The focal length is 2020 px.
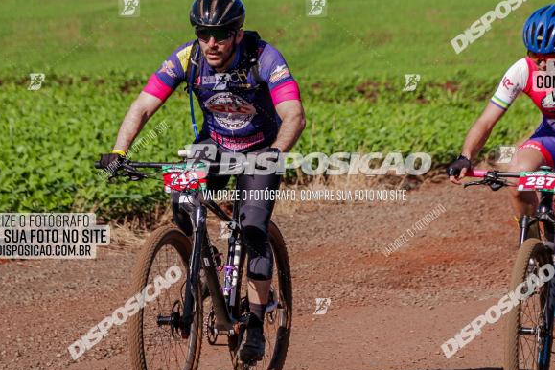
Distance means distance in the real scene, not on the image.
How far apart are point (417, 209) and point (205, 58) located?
12288 mm

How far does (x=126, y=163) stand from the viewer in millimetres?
12465

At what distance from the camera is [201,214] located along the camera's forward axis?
1229 cm

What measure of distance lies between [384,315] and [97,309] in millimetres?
2548

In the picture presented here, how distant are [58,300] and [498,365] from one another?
4.85 m

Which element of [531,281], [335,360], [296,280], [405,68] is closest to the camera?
[531,281]

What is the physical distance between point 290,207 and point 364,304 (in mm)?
7119

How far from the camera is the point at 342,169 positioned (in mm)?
28643

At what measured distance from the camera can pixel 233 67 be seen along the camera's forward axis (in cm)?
1320

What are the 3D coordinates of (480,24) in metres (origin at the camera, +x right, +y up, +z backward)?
(7.91, 6.25, -78.41)

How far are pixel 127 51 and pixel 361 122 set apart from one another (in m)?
45.3

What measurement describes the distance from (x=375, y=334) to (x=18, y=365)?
133 inches

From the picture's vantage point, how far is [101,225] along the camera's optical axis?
74.5 ft

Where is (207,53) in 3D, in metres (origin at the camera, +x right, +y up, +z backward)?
(-0.45, 0.85, -12.97)

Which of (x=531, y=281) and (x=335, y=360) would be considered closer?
(x=531, y=281)

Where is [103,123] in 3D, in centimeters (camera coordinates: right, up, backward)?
(-256, 91, -2968)

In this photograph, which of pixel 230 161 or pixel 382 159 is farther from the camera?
pixel 382 159

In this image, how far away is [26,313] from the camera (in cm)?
1744

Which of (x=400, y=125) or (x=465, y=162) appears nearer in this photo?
(x=465, y=162)

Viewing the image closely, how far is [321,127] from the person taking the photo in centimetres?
3104

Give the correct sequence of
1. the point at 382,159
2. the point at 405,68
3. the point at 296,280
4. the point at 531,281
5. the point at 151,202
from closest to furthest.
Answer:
the point at 531,281 → the point at 296,280 → the point at 151,202 → the point at 382,159 → the point at 405,68

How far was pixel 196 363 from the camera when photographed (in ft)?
42.4

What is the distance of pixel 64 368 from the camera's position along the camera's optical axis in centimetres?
1479
